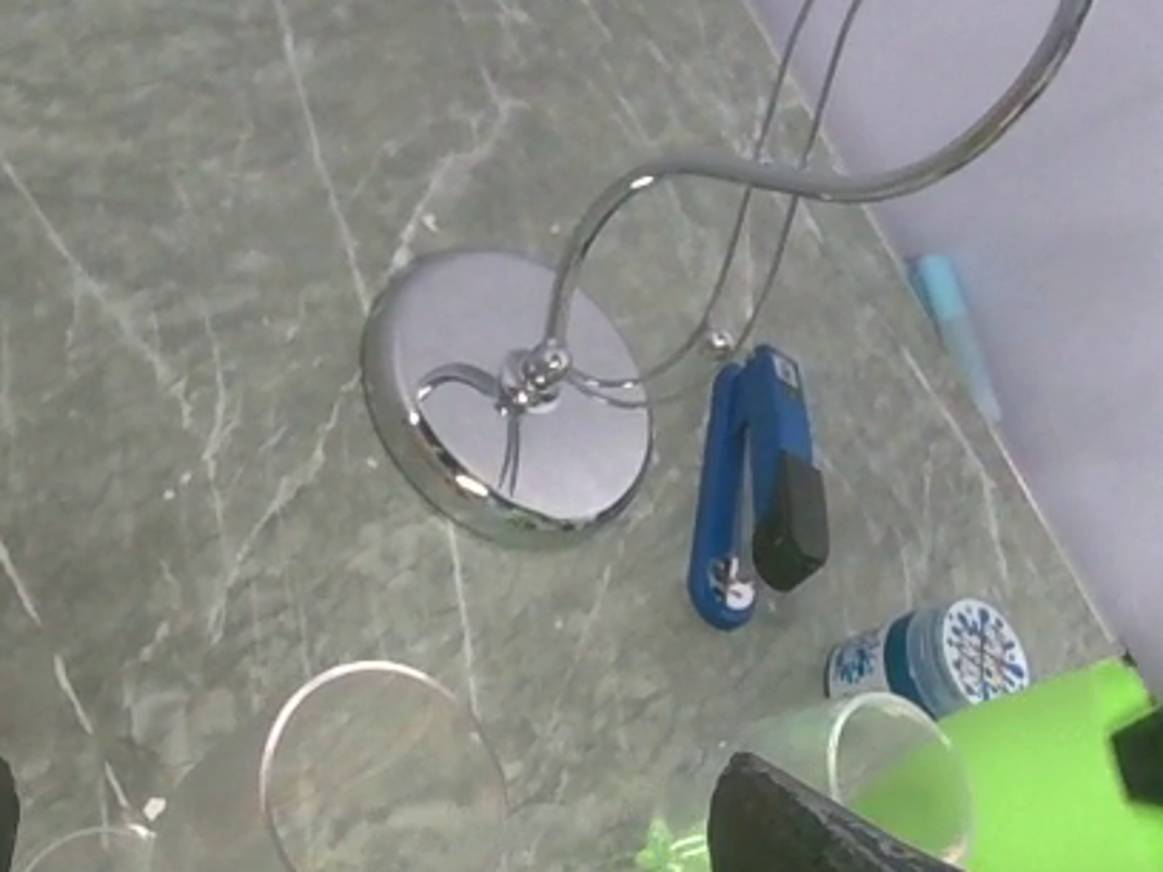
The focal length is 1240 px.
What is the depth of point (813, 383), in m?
0.688
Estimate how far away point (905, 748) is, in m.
0.367
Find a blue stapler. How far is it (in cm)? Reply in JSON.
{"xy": [759, 431], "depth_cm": 59.7}
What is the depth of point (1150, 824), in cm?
37.7
